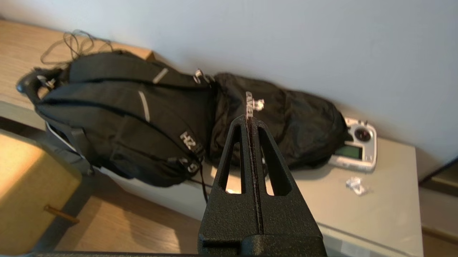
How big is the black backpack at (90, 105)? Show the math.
Actual size: about 52.7 cm
Edges: (23, 89), (209, 136)
Apparent size = sqrt((209 - 23)^2 + (136 - 89)^2) = 192 px
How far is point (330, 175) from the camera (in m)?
0.66
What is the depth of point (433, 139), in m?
0.67
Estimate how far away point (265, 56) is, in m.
0.65
